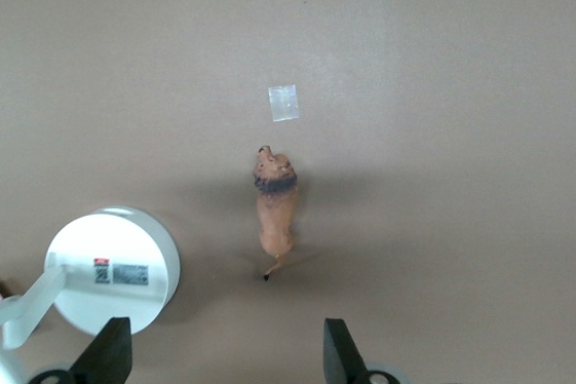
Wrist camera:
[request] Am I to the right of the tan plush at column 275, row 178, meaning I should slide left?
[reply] nope
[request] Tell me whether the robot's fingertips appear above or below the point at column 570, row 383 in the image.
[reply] The robot's fingertips appear above the point at column 570, row 383 in the image.
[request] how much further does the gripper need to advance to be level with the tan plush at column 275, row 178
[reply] Close to 131 millimetres.
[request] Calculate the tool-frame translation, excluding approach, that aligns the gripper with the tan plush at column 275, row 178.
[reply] It's 27 millimetres right and 55 millimetres up in the gripper's frame.
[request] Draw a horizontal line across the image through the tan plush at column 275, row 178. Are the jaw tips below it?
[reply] Yep.
